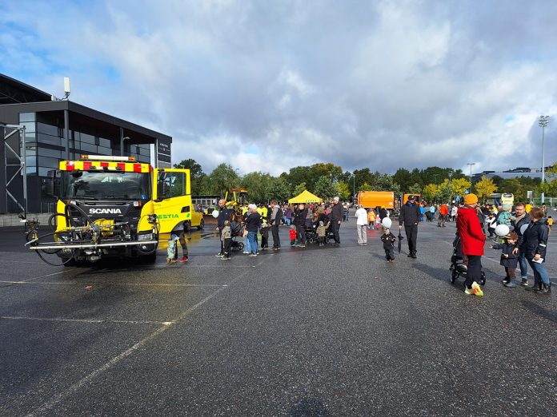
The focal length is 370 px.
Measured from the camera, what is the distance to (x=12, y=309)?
584 centimetres

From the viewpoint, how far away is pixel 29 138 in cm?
2986

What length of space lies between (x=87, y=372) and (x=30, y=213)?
2939cm

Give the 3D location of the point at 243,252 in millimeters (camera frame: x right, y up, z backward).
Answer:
(-1167, -1488, -12477)

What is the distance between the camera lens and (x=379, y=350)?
405 cm

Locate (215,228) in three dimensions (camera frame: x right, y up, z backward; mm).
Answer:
(-4247, -1380, -25172)

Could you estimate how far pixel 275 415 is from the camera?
9.34 feet

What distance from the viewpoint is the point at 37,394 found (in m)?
3.20

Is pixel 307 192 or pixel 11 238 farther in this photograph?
pixel 307 192

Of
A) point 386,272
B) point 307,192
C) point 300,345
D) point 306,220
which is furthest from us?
point 307,192

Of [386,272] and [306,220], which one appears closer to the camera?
[386,272]

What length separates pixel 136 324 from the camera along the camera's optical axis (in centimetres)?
500

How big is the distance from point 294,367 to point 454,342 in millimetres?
1980

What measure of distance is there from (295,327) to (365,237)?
405 inches

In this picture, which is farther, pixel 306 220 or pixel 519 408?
pixel 306 220

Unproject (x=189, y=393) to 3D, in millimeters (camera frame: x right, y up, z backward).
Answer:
(-760, -1578, -3172)

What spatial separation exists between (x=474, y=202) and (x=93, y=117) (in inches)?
1260

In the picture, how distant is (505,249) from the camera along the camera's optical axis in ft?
24.0

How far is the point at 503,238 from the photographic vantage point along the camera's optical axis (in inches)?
290

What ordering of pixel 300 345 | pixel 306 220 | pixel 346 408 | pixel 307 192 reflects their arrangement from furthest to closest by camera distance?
pixel 307 192 → pixel 306 220 → pixel 300 345 → pixel 346 408

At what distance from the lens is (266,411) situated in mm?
2893

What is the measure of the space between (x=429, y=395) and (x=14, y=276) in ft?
30.0

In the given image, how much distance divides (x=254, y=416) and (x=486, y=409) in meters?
1.82
